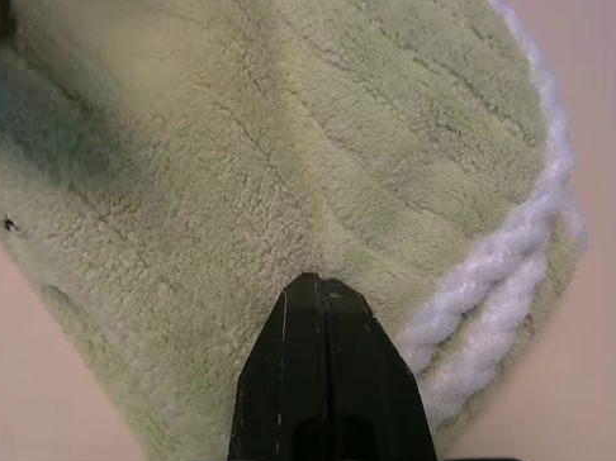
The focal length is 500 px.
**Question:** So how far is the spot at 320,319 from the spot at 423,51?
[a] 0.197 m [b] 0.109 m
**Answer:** b

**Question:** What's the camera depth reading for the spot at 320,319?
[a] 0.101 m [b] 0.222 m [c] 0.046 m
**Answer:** a

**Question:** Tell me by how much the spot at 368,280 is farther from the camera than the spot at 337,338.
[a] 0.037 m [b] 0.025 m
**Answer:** a

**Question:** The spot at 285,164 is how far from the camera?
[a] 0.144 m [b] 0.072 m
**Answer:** a

